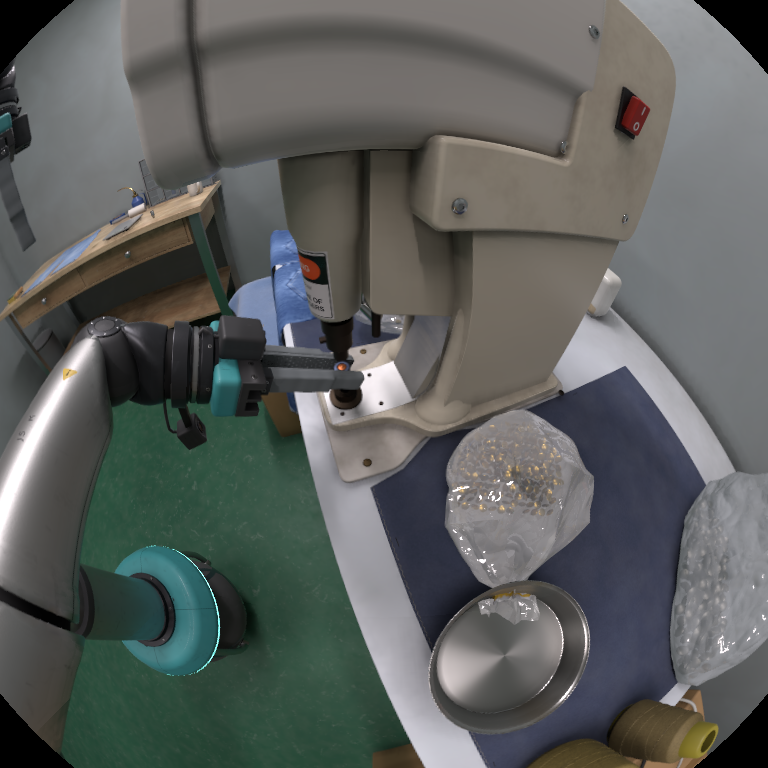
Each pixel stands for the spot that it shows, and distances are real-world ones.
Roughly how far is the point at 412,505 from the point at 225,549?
96.2cm

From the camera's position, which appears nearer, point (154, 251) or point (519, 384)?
point (519, 384)

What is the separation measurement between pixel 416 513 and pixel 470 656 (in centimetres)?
15.6

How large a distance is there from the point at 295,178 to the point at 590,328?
0.57 metres

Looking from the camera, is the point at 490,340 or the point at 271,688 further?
the point at 271,688

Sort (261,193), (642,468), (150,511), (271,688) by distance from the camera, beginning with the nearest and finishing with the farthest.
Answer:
(642,468), (271,688), (150,511), (261,193)

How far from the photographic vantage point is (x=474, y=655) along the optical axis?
17.5cm

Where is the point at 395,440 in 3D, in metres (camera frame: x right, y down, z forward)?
(0.013, 0.062, 0.323)

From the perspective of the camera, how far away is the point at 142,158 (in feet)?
3.09

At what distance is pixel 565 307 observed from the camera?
0.25 metres

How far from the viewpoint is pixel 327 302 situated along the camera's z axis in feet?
0.69

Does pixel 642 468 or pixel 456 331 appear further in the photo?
pixel 642 468

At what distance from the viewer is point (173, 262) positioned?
1533 mm

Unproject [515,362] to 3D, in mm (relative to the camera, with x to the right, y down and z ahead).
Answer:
(139, -23, 293)

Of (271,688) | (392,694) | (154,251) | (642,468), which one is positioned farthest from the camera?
(154,251)

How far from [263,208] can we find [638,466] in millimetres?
2069

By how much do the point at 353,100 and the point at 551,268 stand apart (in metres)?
0.19

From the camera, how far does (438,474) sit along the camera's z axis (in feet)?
1.00

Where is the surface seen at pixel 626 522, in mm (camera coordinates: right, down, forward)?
(298, 170, 251)

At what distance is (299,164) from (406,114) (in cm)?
6.4

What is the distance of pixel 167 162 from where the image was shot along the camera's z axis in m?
0.08

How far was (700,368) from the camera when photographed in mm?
357

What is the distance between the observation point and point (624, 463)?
0.992 ft
